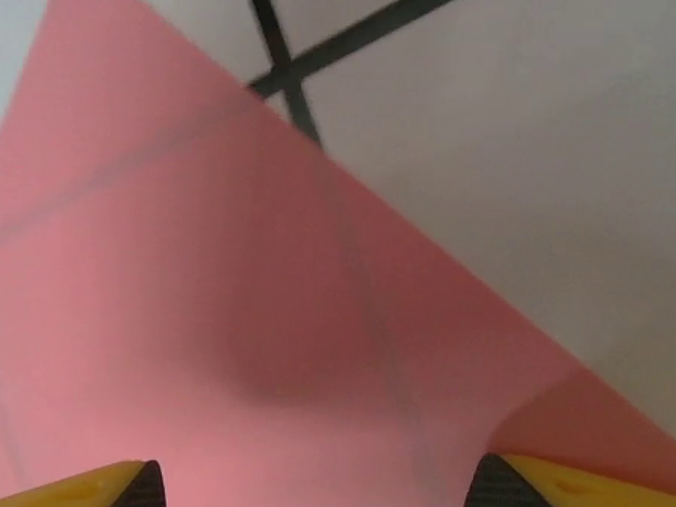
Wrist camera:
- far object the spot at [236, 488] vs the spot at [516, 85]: the spot at [236, 488]
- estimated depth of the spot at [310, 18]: 94 mm
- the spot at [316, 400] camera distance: 101 mm
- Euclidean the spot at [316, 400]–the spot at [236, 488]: 27 mm
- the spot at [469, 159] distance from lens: 86 mm
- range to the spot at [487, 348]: 89 mm
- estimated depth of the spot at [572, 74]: 80 mm
